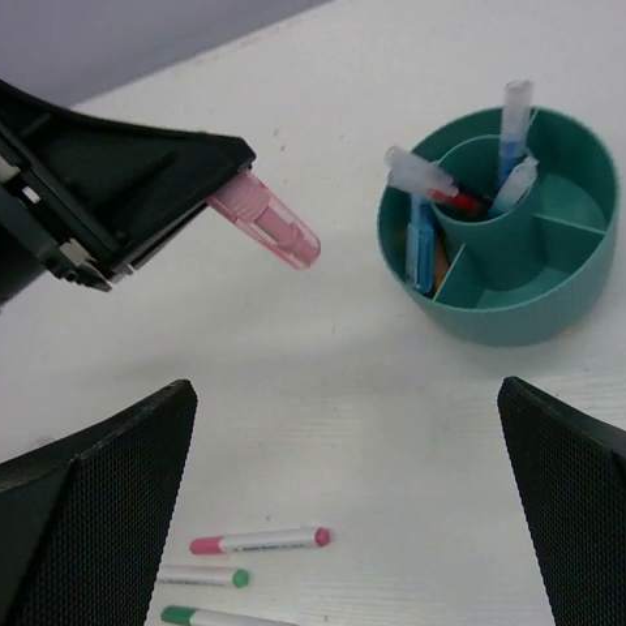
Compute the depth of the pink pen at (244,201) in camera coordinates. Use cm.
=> 24.2 centimeters.
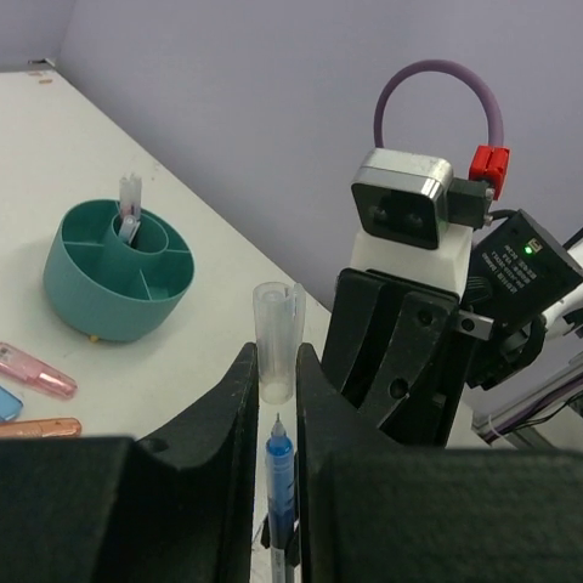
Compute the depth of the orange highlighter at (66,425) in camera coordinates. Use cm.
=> 43.8 centimeters.
